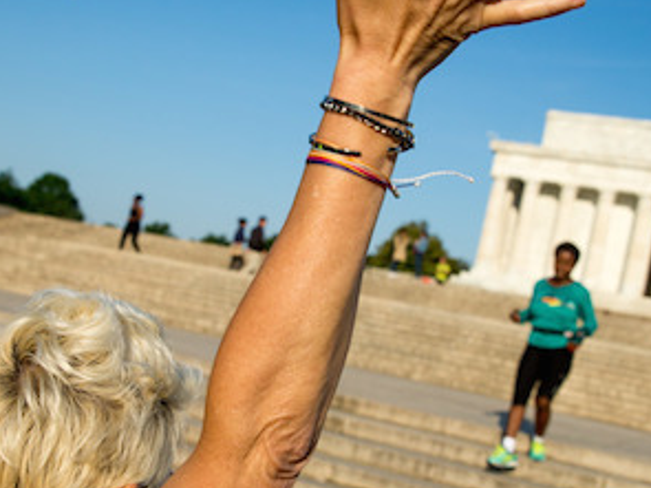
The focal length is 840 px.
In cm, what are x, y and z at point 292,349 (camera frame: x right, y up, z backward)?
(-4, -11, -89)

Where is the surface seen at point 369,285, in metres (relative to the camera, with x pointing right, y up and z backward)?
(1.47, -1.47, -28.76)

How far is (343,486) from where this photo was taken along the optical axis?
723cm

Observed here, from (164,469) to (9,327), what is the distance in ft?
1.11

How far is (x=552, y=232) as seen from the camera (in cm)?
4659

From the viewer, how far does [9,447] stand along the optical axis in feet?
3.96

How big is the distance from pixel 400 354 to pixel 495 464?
8.52 meters

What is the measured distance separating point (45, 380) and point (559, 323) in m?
6.92

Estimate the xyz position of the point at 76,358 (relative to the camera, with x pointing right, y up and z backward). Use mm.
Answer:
(-378, -174, -1237)

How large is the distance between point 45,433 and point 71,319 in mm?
190

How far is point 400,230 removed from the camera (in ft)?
226

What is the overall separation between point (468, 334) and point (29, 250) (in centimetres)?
1131

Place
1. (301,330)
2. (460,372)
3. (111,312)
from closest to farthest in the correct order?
(301,330) → (111,312) → (460,372)

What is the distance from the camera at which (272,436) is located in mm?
892

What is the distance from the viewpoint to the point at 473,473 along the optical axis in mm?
7413

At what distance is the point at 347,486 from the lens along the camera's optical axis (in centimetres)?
723

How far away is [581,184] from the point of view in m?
45.3

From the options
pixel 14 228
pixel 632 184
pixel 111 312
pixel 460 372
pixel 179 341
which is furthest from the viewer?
pixel 632 184

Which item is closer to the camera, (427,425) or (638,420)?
(427,425)

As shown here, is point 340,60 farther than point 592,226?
No

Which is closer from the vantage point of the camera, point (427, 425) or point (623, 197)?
point (427, 425)

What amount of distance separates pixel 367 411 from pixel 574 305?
8.64 ft

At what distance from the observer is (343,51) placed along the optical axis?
983 mm
